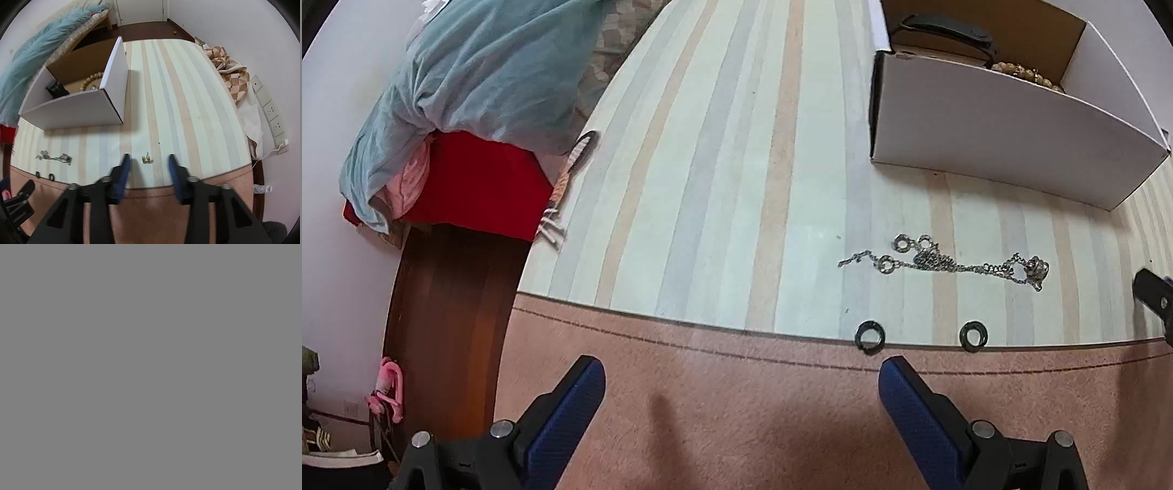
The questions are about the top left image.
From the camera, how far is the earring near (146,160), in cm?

13.2 centimetres, roughly.

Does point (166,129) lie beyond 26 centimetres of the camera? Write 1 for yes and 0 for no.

0

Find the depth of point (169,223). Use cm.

It's about 9.9 centimetres away.

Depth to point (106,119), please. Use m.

0.138 metres or so.

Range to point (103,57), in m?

Somewhere near 0.166 metres.

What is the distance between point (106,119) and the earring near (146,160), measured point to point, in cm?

Around 7.0 centimetres, point to point.

